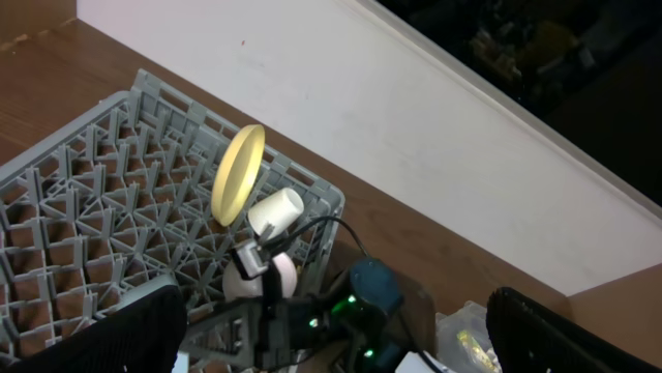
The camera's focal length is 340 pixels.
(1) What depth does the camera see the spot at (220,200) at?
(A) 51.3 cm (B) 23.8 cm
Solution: A
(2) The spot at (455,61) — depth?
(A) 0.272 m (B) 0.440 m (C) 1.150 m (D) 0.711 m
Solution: D
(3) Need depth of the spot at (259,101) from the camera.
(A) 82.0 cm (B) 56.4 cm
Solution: A
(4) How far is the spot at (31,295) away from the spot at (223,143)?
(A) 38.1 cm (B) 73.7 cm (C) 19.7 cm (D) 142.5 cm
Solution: A
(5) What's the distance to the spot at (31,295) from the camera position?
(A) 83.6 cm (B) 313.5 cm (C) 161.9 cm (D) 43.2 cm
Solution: D
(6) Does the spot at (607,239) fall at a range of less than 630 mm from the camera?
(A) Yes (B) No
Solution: B
